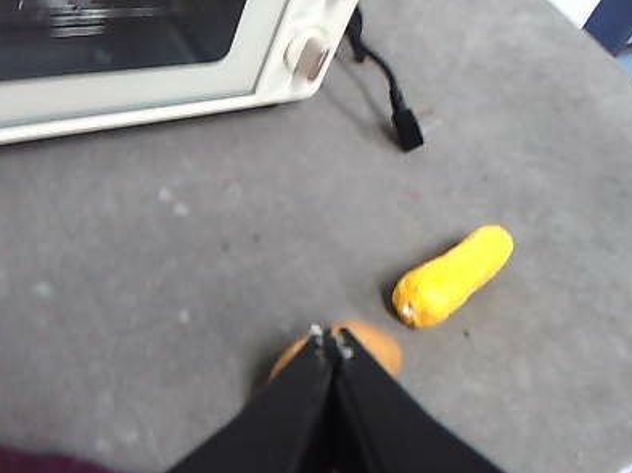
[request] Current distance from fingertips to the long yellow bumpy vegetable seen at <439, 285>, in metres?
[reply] I estimate 0.382 metres.
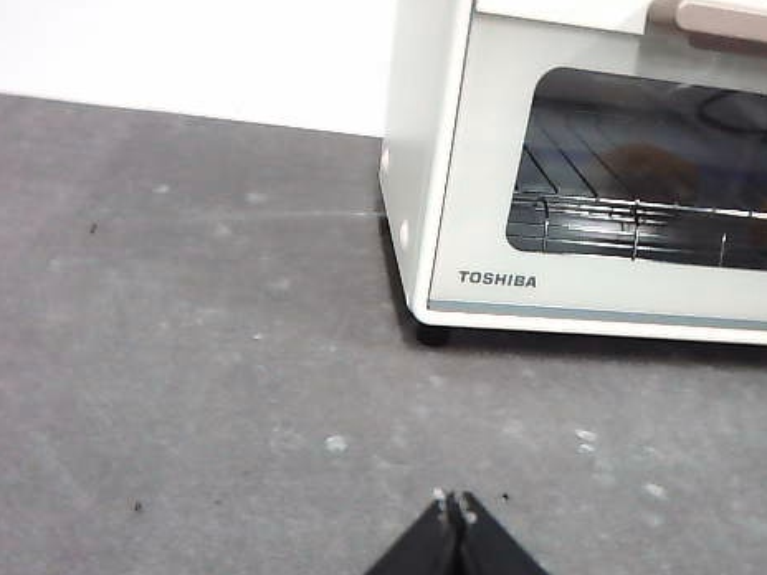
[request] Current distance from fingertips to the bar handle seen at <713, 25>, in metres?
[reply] I estimate 0.267 metres.
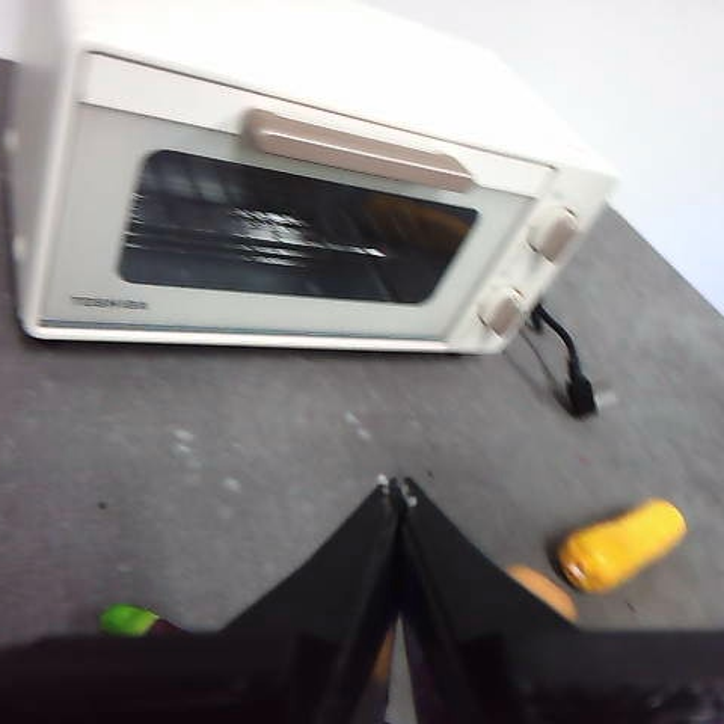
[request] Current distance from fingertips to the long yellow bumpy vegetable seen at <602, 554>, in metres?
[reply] I estimate 0.368 metres.
